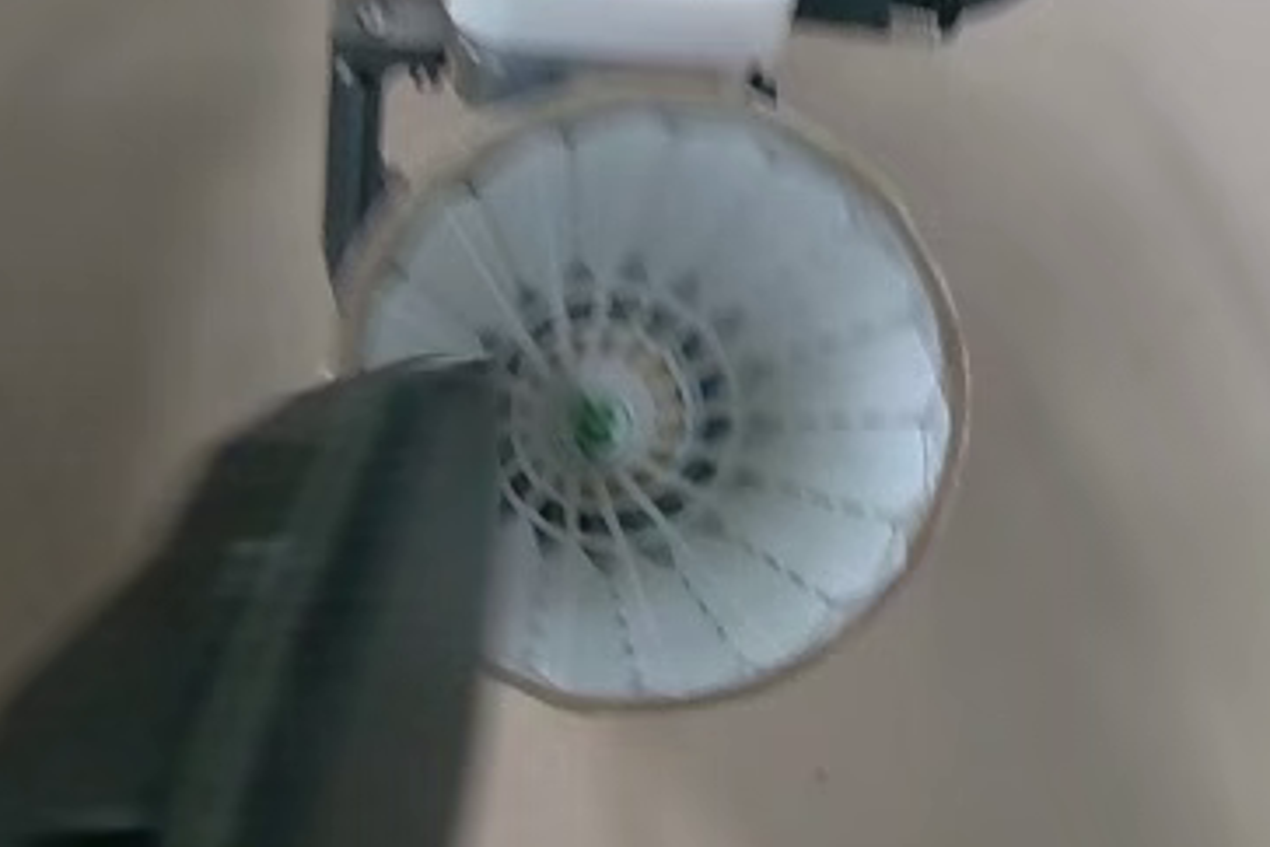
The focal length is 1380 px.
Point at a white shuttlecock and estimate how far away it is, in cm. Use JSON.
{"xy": [708, 313], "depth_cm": 16.3}
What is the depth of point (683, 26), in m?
0.180
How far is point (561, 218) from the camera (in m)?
0.154
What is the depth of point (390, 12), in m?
0.242
